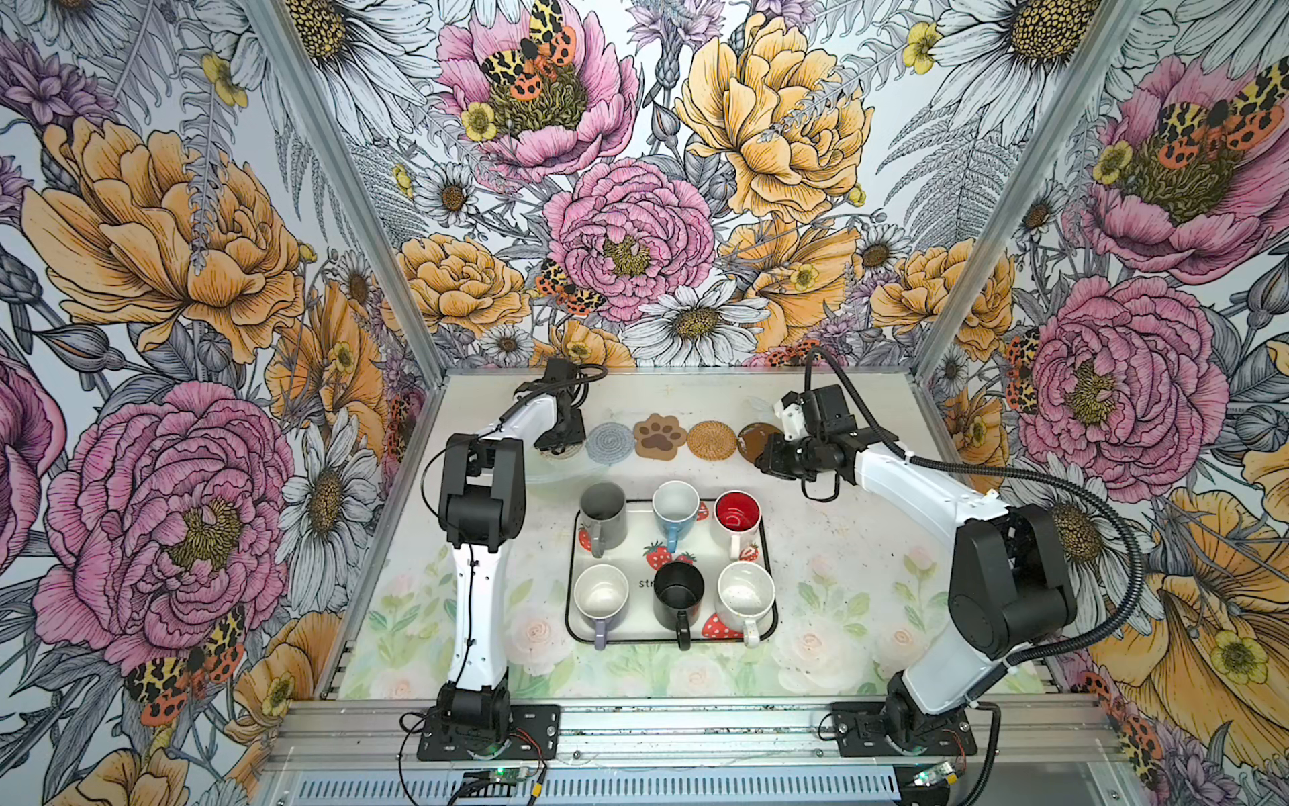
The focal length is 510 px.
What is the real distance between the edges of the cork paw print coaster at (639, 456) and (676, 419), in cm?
12.3
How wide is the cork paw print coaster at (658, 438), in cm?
12.2
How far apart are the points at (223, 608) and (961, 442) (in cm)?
133.6
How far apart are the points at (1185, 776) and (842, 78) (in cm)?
108.9
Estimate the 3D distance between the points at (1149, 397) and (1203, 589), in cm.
25.1
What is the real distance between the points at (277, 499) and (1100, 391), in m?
1.257
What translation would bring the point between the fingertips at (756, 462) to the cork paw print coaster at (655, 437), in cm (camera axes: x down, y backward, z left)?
-3.8, -18.6, 18.5
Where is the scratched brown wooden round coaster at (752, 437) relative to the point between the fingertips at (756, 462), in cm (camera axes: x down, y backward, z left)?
-3.8, -18.9, -2.8
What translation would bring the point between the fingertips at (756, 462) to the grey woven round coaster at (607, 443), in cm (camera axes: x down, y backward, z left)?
-2.6, -16.9, 28.8
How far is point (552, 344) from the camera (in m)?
1.237
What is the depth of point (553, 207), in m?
0.976
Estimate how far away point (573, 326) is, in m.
1.191
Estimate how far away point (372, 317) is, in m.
1.020
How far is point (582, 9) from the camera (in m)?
0.757
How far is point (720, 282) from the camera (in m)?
1.101
